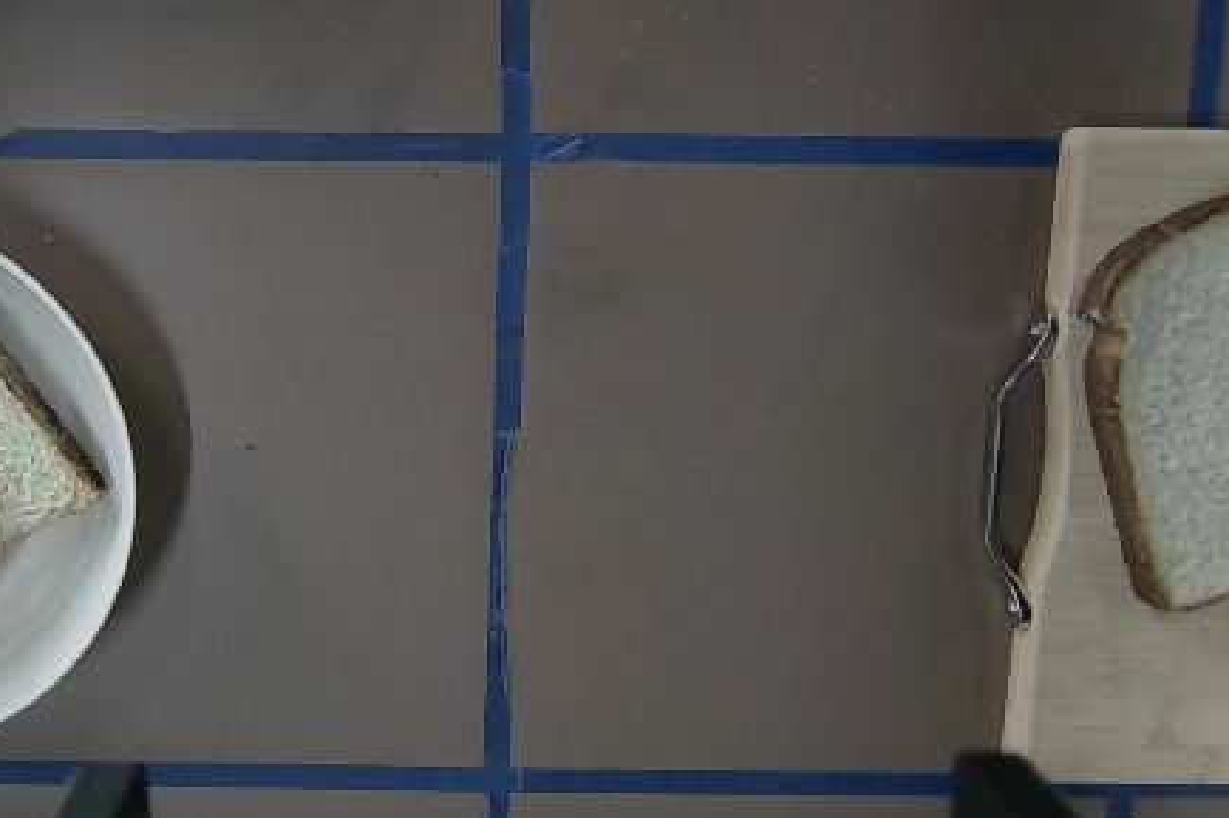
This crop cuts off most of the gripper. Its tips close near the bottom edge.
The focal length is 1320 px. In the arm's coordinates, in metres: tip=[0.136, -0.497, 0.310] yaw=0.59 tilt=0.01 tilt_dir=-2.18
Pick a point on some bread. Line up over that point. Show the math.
Bread: pixel (1216, 307)
Where the gripper would land: (485, 377)
Gap right in the image: about 0.243 m
Gap up in the image: about 0.021 m
Image right, in the arm's axes = (cos(yaw), sin(yaw)) = (cos(0.59), sin(0.59)) = (0.831, 0.556)
Image up, in the arm's axes = (-sin(yaw), cos(yaw)) = (-0.556, 0.831)
Move = gap right * image right + gap up * image up = 0.243 * (0.831, 0.556) + 0.021 * (-0.556, 0.831) = (0.190, 0.153) m
New position = tip + move = (0.136, -0.497) + (0.190, 0.153) = (0.326, -0.344) m
Length of the move = sqrt(0.190^2 + 0.153^2) = 0.244 m
Lined up before the move (within 0.02 m)? 0.244 >= 0.02, so no
